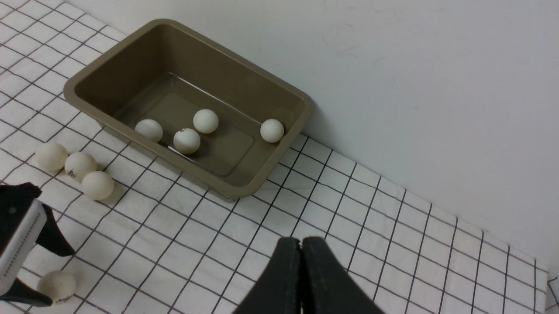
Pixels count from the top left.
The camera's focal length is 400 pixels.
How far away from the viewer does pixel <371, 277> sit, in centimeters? About 58.1 centimeters
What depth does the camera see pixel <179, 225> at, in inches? About 22.1 inches
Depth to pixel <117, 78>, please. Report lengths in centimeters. About 61.5 centimeters
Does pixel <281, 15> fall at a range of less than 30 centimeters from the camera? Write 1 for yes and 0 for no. 0
